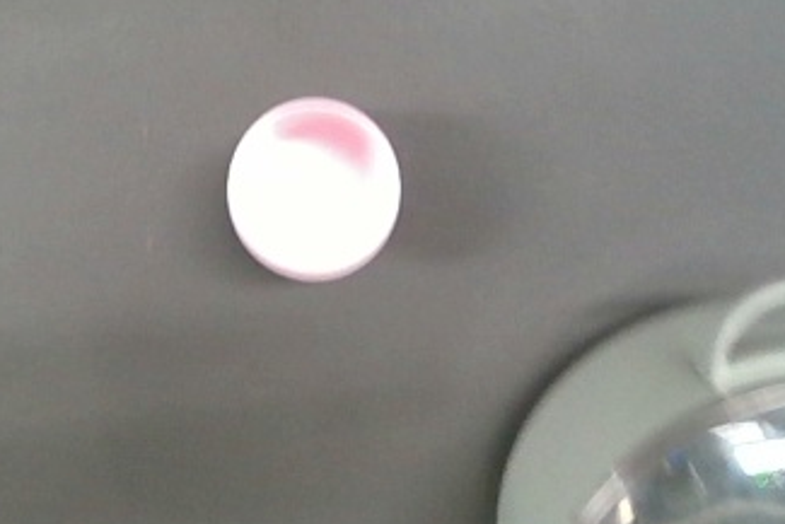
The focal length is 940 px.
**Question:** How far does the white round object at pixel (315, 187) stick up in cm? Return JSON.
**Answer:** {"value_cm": 6.8}

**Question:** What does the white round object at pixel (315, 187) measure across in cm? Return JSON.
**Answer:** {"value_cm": 7.9}

